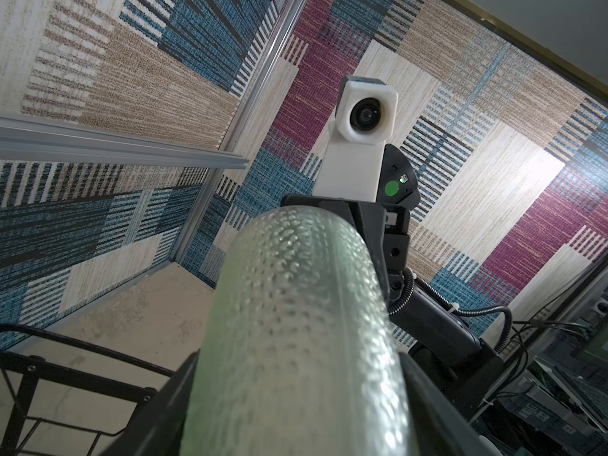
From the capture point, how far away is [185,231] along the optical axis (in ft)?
2.64

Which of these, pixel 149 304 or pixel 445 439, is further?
pixel 149 304

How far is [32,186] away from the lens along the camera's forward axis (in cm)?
32.6

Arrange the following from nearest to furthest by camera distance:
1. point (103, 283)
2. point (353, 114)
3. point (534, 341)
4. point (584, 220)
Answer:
point (353, 114) → point (103, 283) → point (584, 220) → point (534, 341)

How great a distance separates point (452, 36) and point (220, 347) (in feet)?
2.64

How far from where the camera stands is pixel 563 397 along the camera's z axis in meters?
0.73

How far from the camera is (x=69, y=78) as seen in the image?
289 mm

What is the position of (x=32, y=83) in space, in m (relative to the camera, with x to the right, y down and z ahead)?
(-0.292, -0.145, 0.261)

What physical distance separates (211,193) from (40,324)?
1.506ft

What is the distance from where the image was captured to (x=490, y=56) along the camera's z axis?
60.7 cm

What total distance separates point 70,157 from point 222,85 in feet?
1.29

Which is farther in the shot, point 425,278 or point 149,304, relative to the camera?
point 425,278

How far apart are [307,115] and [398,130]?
0.806 feet

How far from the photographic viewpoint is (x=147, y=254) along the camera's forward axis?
27.18 inches

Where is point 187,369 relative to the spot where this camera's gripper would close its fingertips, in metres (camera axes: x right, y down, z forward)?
(-0.031, -0.010, -0.021)

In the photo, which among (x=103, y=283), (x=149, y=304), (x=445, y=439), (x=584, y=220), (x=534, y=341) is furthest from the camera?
(x=534, y=341)

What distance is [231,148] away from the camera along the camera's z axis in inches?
28.40

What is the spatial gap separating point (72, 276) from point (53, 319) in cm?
9.0

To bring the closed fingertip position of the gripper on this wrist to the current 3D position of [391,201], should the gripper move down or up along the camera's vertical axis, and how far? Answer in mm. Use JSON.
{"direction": "up", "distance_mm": 74}

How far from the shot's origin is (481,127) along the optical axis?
2.113 ft

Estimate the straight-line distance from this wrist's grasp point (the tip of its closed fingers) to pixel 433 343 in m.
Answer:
0.32

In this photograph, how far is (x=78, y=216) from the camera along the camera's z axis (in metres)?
0.42

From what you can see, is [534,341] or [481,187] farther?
[534,341]

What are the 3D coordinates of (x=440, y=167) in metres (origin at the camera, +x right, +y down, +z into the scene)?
(0.360, -0.151, 0.679)

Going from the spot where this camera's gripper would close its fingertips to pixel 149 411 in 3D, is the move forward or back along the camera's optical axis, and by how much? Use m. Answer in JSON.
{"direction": "back", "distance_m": 0.032}

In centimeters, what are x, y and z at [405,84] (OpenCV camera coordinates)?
(25.6, -34.1, 64.5)

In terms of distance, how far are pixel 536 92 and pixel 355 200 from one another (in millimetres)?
719
